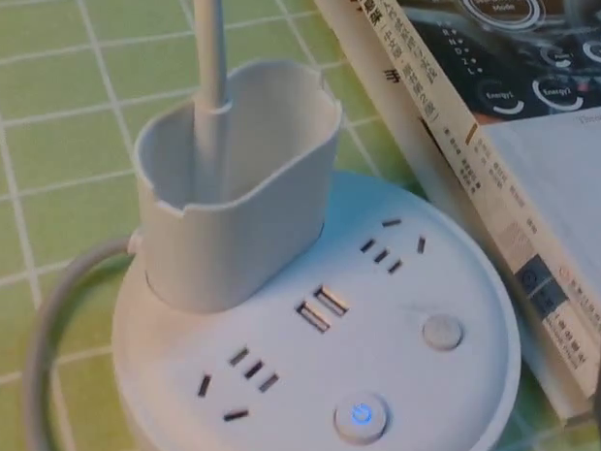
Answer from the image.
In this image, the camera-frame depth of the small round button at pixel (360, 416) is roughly 27 centimeters.
